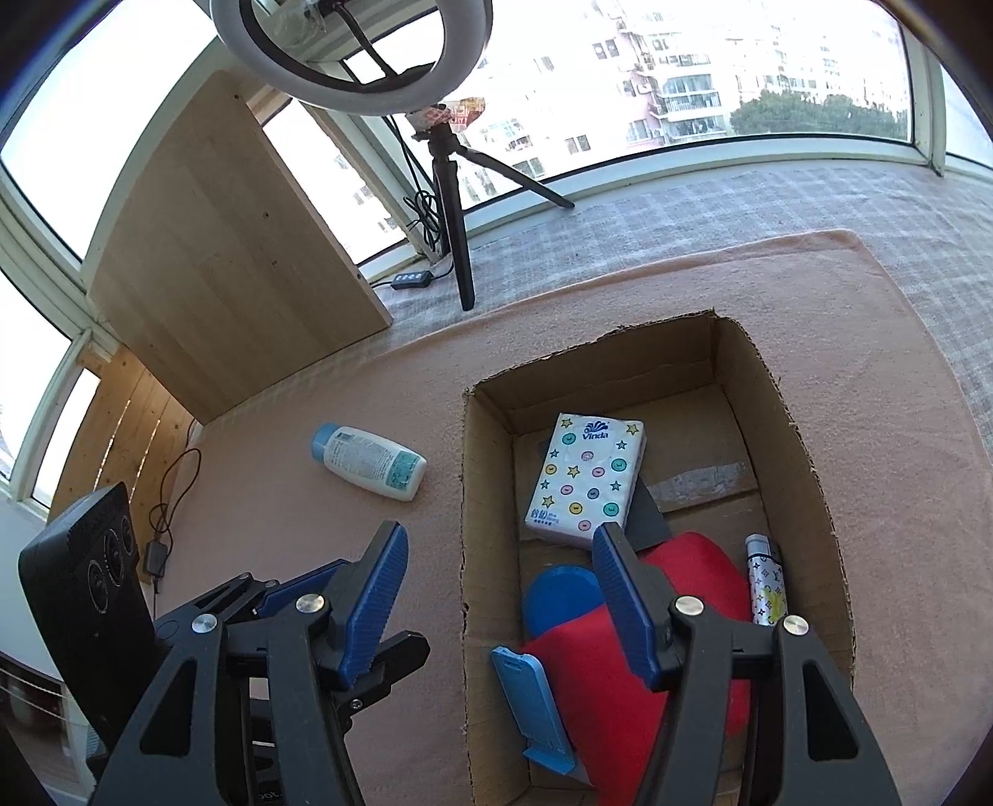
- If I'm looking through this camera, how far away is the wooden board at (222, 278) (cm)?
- 38.6 cm
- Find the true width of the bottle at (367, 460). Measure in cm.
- 4.6 cm
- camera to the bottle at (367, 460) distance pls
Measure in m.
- 0.307 m
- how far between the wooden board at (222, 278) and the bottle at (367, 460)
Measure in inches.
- 14.0 in
